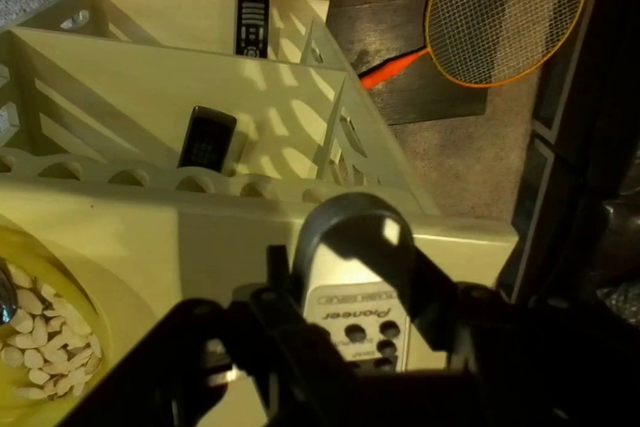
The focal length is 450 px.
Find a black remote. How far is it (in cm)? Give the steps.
Position in the image: (212, 124)
Endpoints: (185, 135), (228, 147)
Size in the image = sqrt((228 - 185)^2 + (147 - 135)^2) = 45 px
Actual size ≈ 5.3 cm
Depth = focal length * actual size / size in the image = 450 * 5.3 / 45 = 53.0 cm
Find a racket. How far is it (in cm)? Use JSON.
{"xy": [492, 37], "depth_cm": 90.4}
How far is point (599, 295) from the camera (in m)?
1.370
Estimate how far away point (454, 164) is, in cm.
155.9
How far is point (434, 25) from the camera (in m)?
0.878
